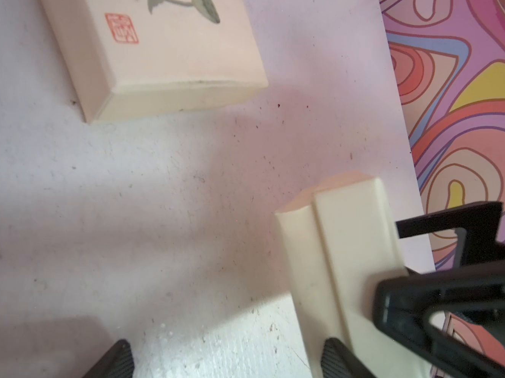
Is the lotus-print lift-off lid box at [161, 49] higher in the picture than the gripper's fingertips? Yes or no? Yes
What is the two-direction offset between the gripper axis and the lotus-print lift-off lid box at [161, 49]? Left 0.9 inches / up 3.8 inches
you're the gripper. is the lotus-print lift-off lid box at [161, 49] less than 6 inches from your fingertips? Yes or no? Yes
